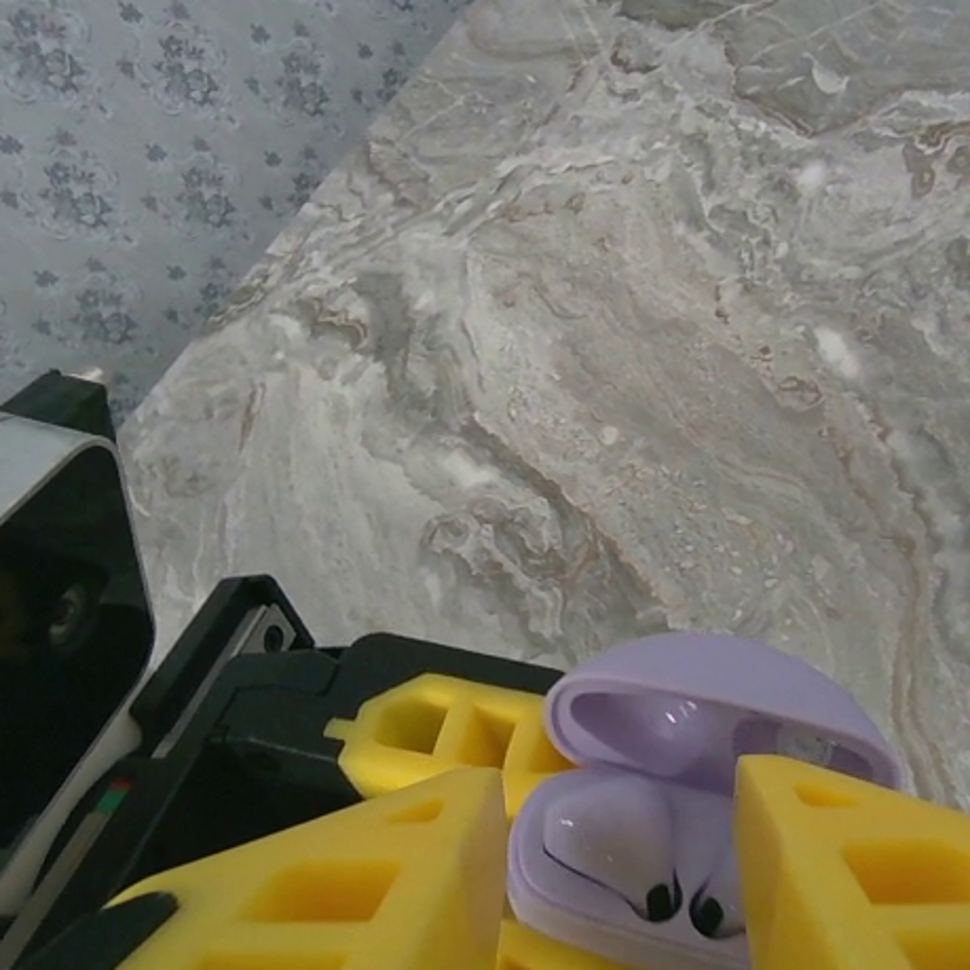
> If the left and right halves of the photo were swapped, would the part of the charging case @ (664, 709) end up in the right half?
no
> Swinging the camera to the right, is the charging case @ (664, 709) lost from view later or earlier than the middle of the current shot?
later
